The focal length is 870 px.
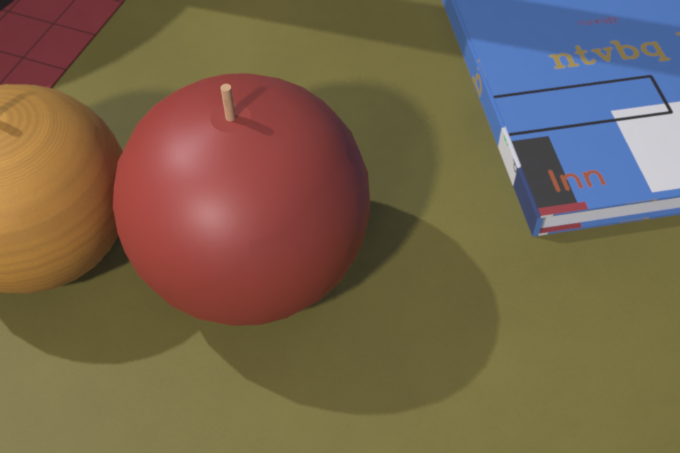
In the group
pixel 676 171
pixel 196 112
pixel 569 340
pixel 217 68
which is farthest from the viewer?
pixel 217 68

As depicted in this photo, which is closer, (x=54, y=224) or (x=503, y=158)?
(x=54, y=224)

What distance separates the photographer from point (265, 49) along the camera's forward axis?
32.4 cm

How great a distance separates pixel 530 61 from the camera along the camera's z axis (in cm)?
30.3

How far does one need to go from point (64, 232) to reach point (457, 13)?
0.554 ft

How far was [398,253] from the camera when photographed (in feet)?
0.88

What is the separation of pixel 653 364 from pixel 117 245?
0.16 m

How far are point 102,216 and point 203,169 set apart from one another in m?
0.04

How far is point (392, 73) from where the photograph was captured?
1.034ft

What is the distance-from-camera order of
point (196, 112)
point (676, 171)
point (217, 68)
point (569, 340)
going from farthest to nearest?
point (217, 68) > point (676, 171) > point (569, 340) > point (196, 112)

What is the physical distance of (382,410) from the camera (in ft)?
0.77

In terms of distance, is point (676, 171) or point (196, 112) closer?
point (196, 112)

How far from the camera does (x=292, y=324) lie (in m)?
0.25

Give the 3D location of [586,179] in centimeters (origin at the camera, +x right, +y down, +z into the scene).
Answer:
(7.7, -1.5, 27.0)

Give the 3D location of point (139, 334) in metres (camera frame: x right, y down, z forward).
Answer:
(-0.058, 0.031, 0.251)

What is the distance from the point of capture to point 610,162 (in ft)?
0.90

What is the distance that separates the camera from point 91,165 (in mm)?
232

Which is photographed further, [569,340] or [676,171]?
[676,171]

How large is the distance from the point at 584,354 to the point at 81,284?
0.15 m

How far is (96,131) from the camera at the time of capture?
0.24 metres

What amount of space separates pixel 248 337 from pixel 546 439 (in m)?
0.09

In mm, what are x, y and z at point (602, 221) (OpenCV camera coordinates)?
(83, -2, 272)

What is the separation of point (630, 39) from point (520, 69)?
43 millimetres
